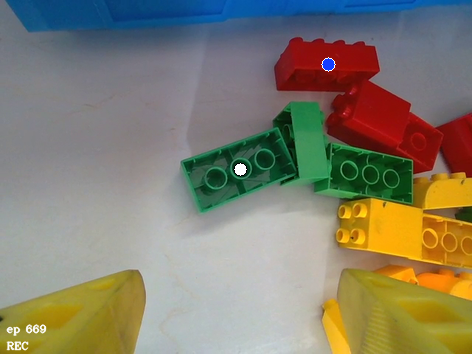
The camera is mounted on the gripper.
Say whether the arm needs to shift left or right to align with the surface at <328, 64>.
Right for the surface at <328, 64>.

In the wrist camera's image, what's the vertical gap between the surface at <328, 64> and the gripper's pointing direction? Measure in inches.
Jog 2.2 inches up.

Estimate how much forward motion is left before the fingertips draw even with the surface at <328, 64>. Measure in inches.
5.1 inches.

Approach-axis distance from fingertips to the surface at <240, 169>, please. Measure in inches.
Approximately 3.6 inches.

